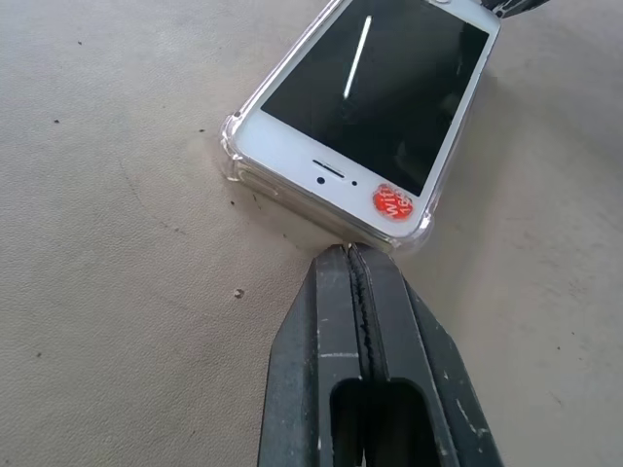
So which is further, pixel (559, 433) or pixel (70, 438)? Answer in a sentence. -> Pixel (559, 433) is the more distant one.
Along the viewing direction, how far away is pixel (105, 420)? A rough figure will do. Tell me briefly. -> Roughly 3 inches.
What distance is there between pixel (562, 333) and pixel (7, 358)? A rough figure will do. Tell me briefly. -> About 5 inches apart.
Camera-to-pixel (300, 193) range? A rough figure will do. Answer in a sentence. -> Its depth is about 4 inches.
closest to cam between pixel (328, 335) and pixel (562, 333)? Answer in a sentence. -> Pixel (328, 335) is closer to the camera.
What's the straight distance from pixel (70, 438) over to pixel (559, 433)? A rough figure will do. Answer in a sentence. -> I get 4 inches.
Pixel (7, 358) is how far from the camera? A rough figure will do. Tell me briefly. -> Close to 3 inches.
